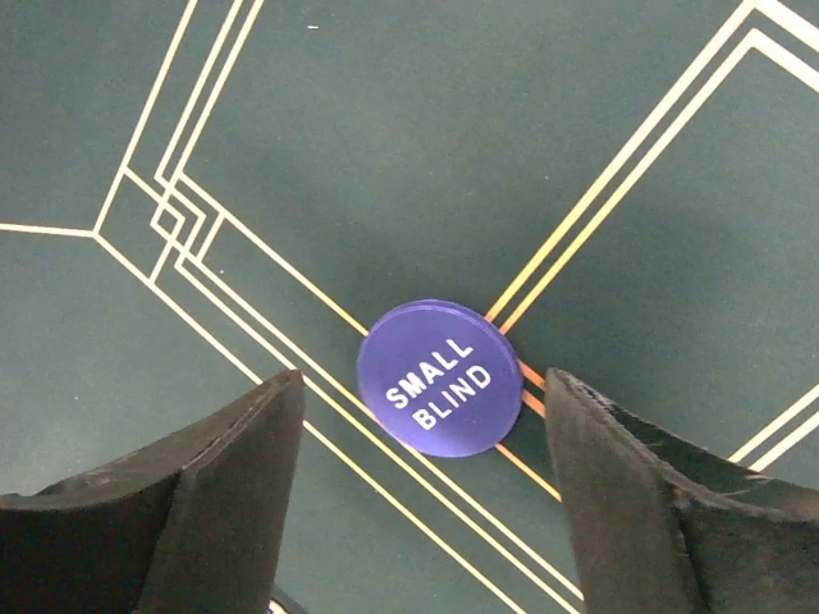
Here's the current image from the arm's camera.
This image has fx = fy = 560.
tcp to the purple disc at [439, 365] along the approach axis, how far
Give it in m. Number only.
0.015
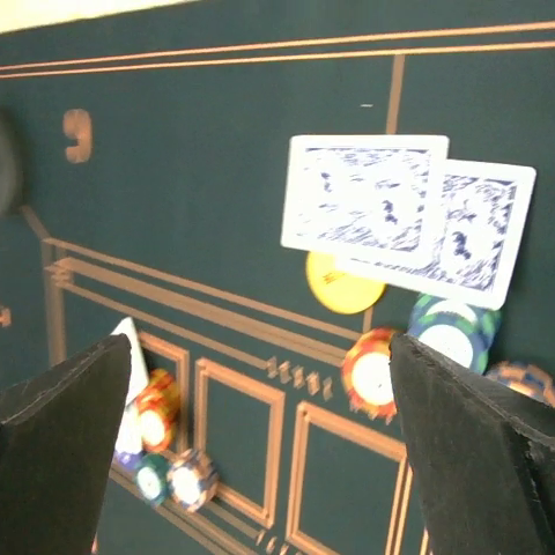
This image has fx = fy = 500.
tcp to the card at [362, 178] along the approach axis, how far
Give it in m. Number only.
0.139
